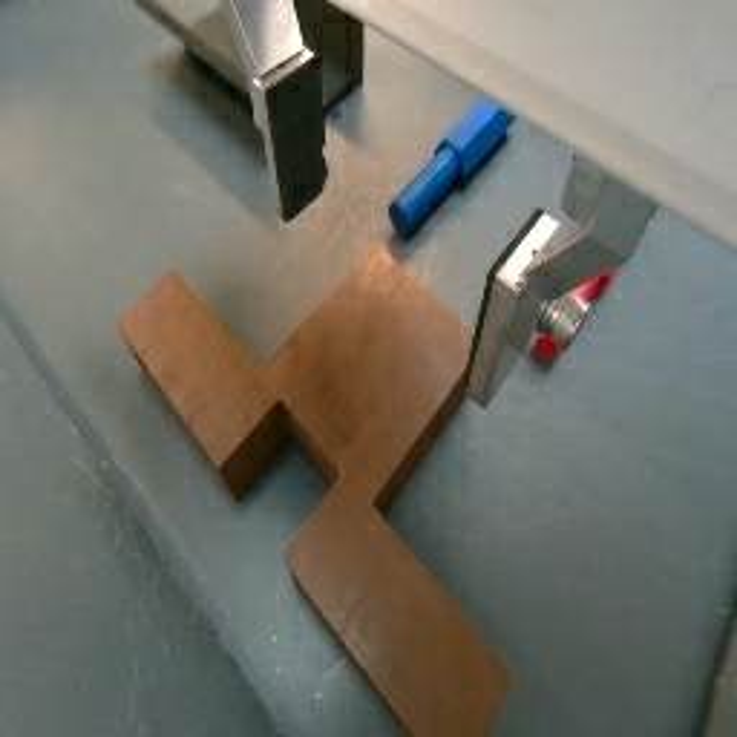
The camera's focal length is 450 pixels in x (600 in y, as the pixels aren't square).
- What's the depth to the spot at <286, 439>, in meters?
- 0.197 m
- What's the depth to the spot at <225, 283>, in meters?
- 0.235 m
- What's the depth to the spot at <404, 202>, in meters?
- 0.234 m
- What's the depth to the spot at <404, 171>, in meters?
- 0.269 m
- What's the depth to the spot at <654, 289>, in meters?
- 0.234 m
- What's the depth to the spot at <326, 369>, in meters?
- 0.179 m
